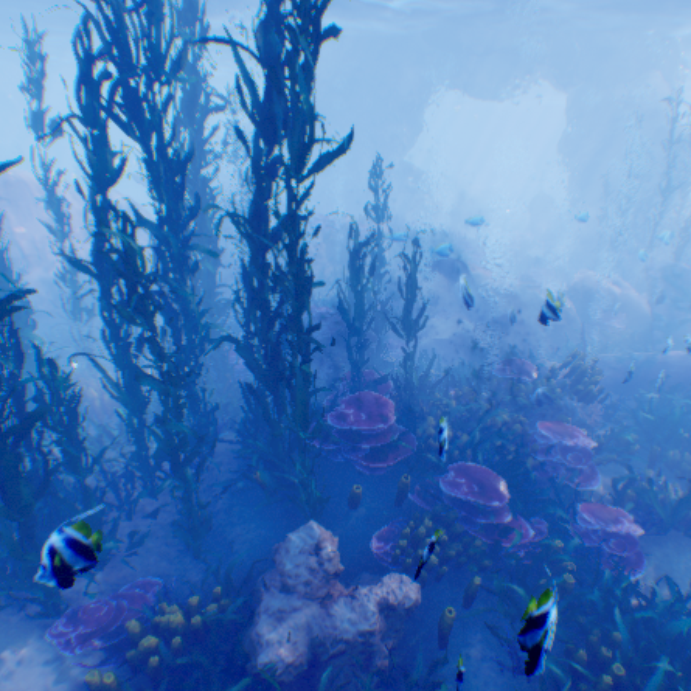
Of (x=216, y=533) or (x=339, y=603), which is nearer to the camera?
(x=339, y=603)

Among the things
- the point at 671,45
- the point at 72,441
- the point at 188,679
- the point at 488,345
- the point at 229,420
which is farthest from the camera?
the point at 671,45

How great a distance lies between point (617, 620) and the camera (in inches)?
239

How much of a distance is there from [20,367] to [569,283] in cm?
1857

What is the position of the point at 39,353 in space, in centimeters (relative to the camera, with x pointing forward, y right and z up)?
(662, -382, -12)

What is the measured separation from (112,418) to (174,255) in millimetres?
5935

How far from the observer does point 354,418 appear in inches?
334

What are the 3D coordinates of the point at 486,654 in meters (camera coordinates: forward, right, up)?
(6.37, 1.91, -4.16)

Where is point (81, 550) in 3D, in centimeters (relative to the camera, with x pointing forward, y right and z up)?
(338, -172, -136)

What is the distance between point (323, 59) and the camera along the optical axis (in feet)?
110

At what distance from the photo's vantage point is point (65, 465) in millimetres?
7279

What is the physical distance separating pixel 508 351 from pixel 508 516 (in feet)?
31.6

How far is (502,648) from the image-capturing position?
644 cm

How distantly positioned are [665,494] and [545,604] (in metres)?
7.86

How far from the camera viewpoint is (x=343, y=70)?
33154 mm

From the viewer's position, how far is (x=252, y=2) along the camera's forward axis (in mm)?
26001

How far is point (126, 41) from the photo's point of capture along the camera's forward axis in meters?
6.66

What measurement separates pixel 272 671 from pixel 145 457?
4306mm

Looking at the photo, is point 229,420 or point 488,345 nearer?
point 229,420

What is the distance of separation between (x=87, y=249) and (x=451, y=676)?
21.1 m

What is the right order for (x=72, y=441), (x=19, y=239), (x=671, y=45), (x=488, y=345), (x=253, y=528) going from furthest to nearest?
(x=671, y=45) → (x=19, y=239) → (x=488, y=345) → (x=253, y=528) → (x=72, y=441)

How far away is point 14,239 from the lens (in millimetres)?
19548

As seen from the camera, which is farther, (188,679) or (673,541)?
(673,541)
